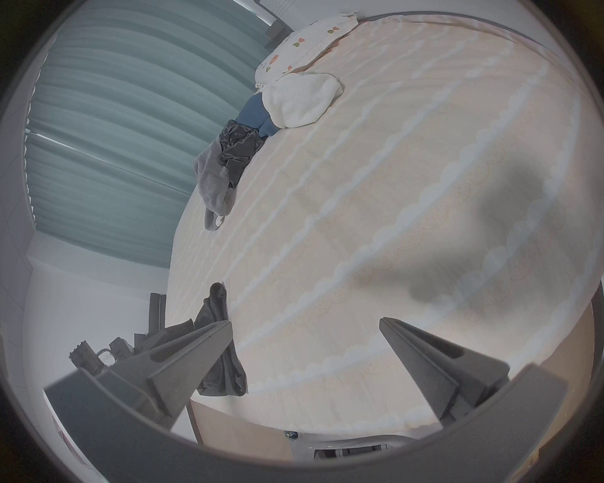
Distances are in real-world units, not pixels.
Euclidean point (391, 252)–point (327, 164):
15 cm
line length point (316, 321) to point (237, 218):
30 cm
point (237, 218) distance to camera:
37 cm
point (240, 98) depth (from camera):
101 cm
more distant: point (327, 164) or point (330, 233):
point (327, 164)
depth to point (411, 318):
11 cm
